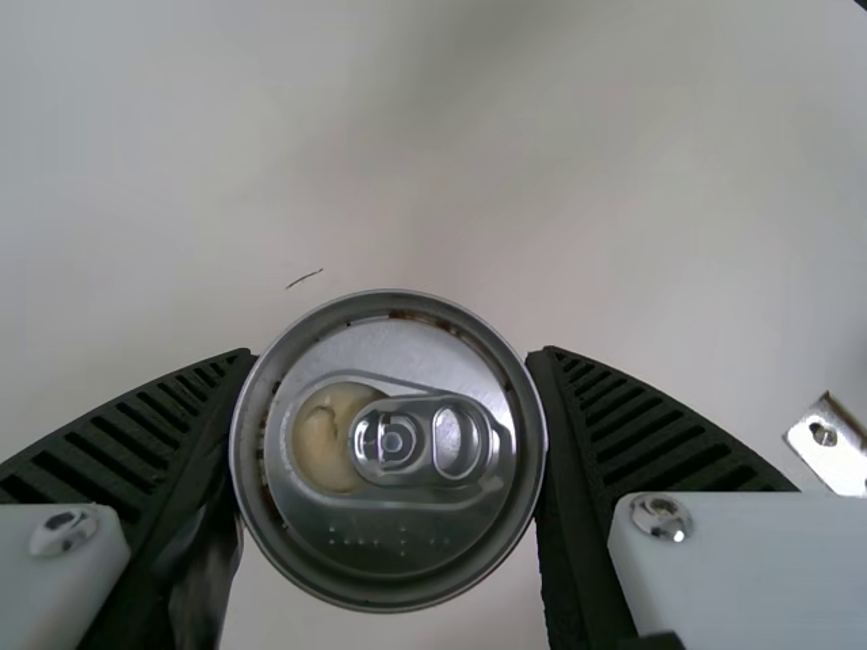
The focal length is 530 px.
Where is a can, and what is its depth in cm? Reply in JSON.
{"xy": [389, 439], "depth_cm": 9.8}
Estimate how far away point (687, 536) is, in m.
0.066
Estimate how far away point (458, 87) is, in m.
0.331
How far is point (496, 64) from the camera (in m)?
0.335
